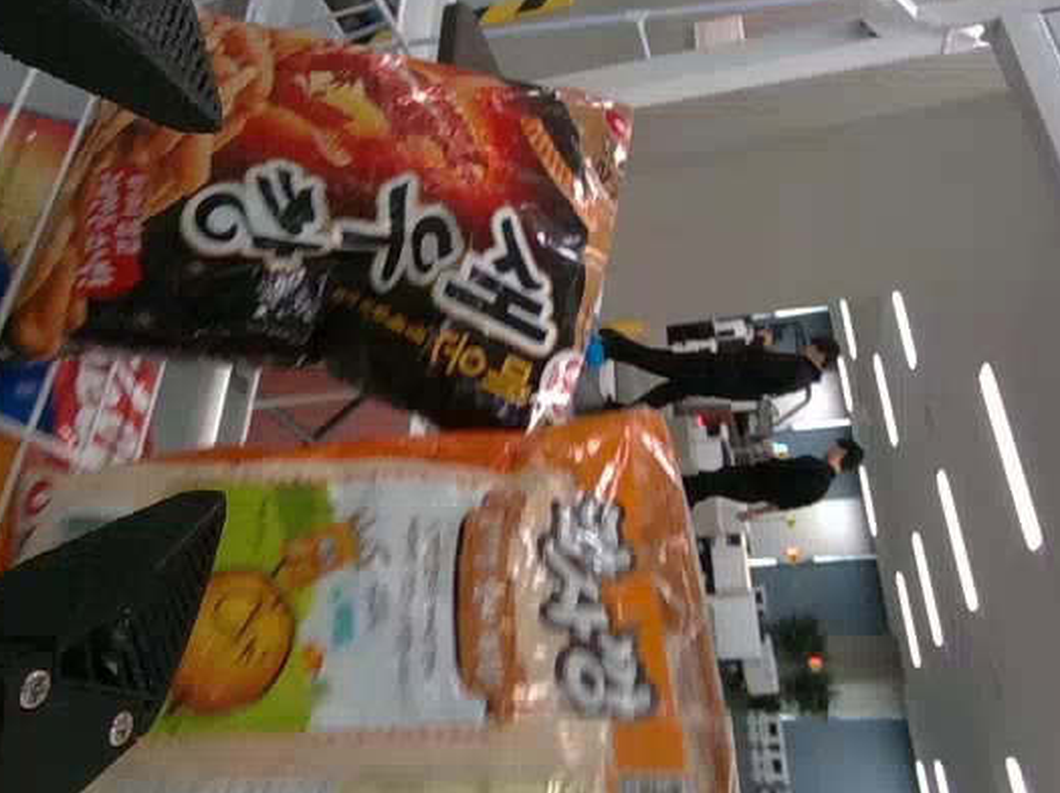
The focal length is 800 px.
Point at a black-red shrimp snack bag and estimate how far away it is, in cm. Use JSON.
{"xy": [396, 220], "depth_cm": 26.6}
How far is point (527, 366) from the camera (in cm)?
26.5
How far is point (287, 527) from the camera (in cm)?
21.3
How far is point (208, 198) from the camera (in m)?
0.26
